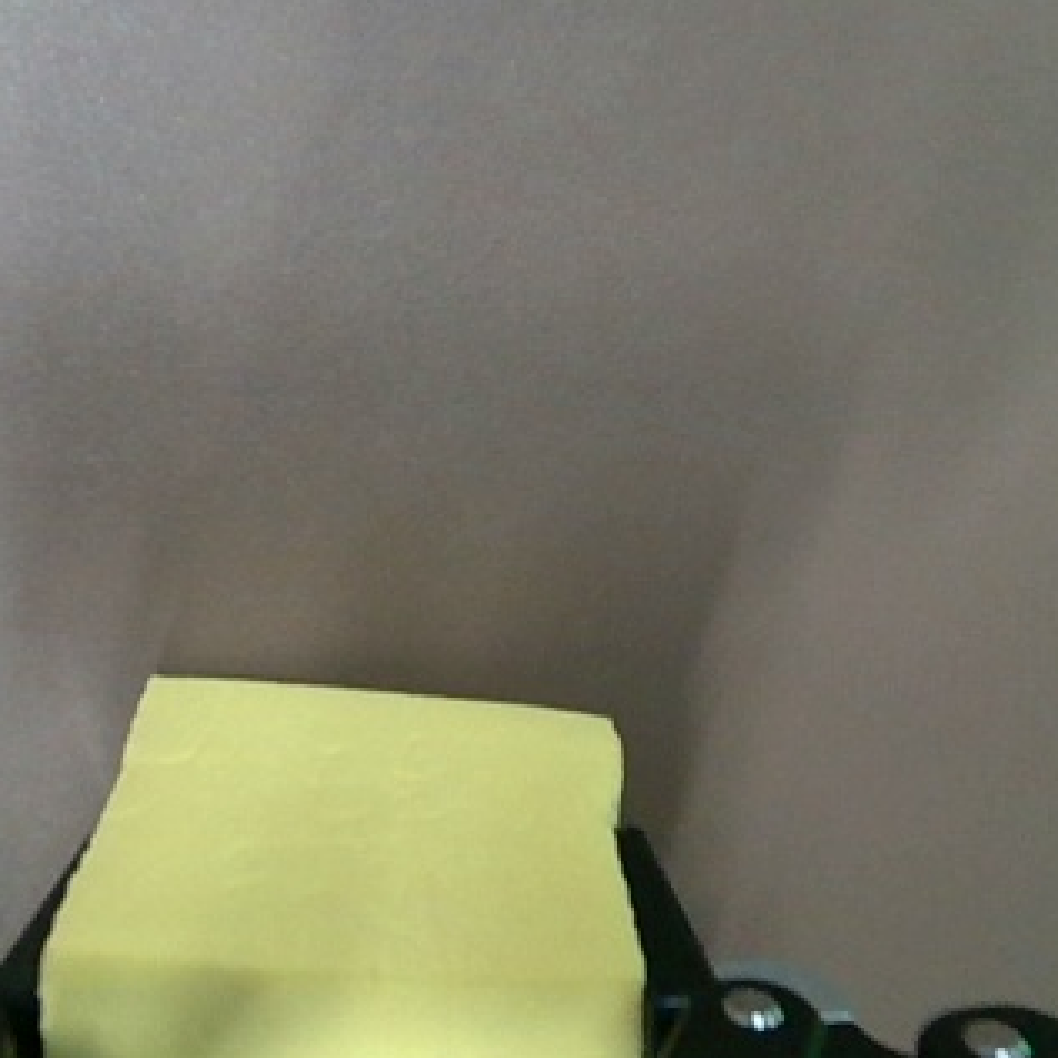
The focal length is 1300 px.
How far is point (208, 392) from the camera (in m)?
0.168
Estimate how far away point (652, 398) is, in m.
0.181
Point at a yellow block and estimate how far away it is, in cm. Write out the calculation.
Position in the image: (338, 972)
Opposite edges: (51, 942), (635, 942)
Apparent span = 635 - 51 = 584 px
Real span ≈ 5.3 cm
Depth = focal length * real span / apparent span = 1300 * 5.3 / 584 = 11.8 cm
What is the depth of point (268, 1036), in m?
0.112
